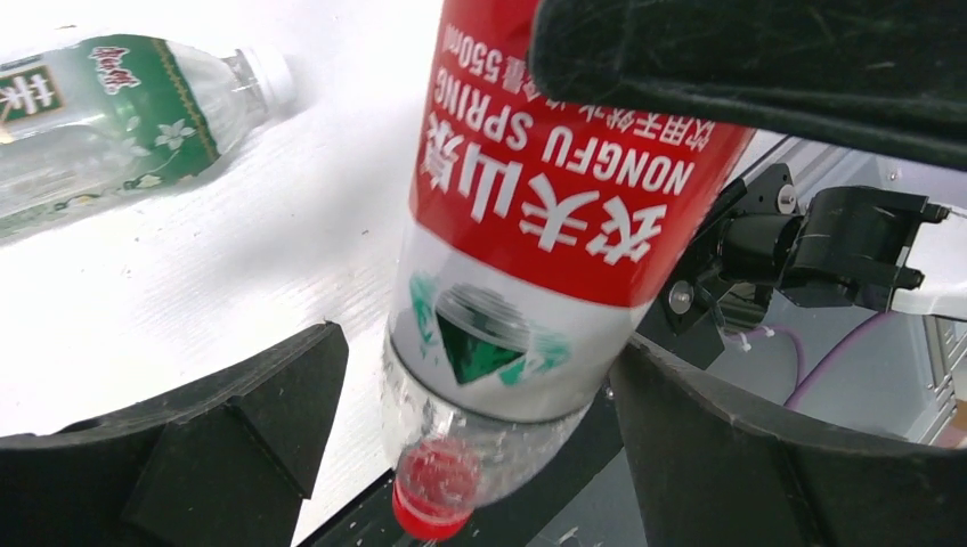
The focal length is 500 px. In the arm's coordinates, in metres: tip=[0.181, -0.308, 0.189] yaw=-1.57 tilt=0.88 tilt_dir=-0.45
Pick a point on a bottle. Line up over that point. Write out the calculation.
Bottle: pixel (129, 108)
Spot straight below the gripper: (474, 333)
Error right in the image ≈ -0.099 m
Error up in the image ≈ 0.078 m
Image right, in the arm's axes = (cos(yaw), sin(yaw)) = (cos(-1.57), sin(-1.57)) = (0.001, -1.000)
Image up, in the arm's axes = (-sin(yaw), cos(yaw)) = (1.000, 0.001)
Move = error right × image right + error up × image up = -0.099 × (0.001, -1.000) + 0.078 × (1.000, 0.001) = (0.078, 0.099) m
Target = tip + move = (0.181, -0.308) + (0.078, 0.099) = (0.259, -0.209) m
Length of the move = √(0.078² + 0.099²) = 0.126 m
Already lined up (within 0.02 m)? 0.126 ≥ 0.02, so no
